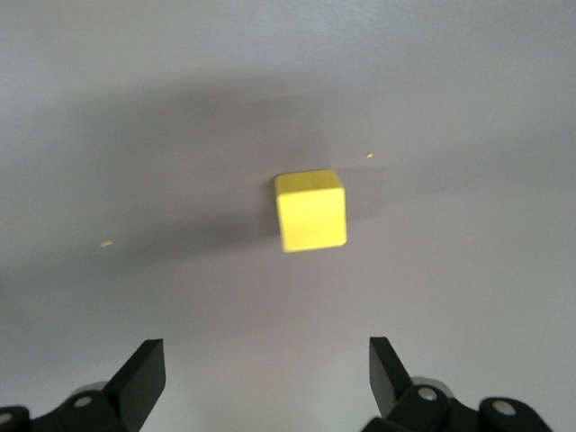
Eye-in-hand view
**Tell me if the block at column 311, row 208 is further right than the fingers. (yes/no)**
yes

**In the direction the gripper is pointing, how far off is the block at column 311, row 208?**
0.098m forward.

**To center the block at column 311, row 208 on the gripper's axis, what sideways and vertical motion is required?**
0.027m right; 0.055m up.

